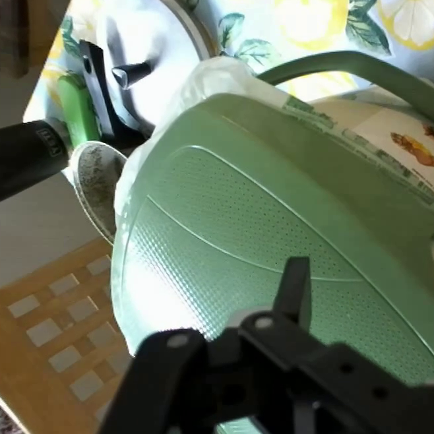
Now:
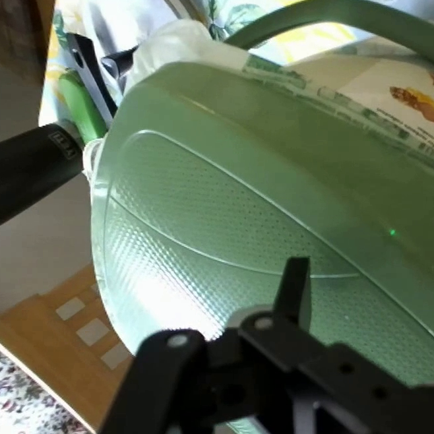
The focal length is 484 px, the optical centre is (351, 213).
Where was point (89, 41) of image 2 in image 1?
[100, 50]
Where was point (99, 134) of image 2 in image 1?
[91, 137]
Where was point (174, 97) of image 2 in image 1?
[224, 121]
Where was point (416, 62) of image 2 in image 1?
[411, 113]
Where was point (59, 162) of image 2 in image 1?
[42, 158]
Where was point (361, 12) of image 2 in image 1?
[371, 67]
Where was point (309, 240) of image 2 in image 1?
[325, 249]
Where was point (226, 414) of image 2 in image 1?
on the gripper
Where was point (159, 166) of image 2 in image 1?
[199, 176]
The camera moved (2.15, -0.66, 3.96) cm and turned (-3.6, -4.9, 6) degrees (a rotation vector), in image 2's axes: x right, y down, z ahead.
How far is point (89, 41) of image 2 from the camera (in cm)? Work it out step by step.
Same point in image 1: (100, 50)
Lens distortion: small
Without the rotation = (100, 50) rotated by (3.6, 4.9, -6) degrees = (129, 48)
Disparity in x = 129 - 89 = 40 px
Pixels from centre = 129 - 351 = -222 px
Depth = (focal length * move right - pixels from centre * move ahead) / disparity = (484 * 2.15 - (-222) * 3.96) / 40 = (1040.6 - (-879.12)) / 40 = 1919.72 / 40 = 48.0 cm
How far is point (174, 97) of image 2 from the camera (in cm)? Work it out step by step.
Same point in image 1: (224, 121)
Lens distortion: small
Without the rotation = (224, 121) rotated by (3.6, 4.9, -6) degrees = (256, 103)
Disparity in x = 256 - 174 = 82 px
Pixels from centre = 256 - 351 = -95 px
Depth = (focal length * move right - pixels from centre * move ahead) / disparity = (484 * 2.15 - (-95) * 3.96) / 82 = (1040.6 - (-376.2)) / 82 = 1416.8 / 82 = 17.3 cm
